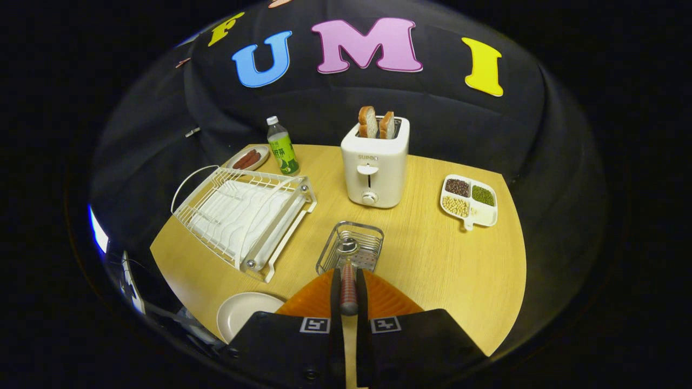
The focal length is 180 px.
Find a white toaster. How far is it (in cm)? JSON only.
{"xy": [373, 157], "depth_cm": 28.2}
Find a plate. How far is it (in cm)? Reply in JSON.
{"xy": [246, 303], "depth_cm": 22.6}
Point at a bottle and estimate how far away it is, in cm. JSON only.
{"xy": [277, 135], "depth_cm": 39.5}
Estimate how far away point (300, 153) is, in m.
0.59
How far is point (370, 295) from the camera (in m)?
0.10
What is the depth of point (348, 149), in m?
0.29
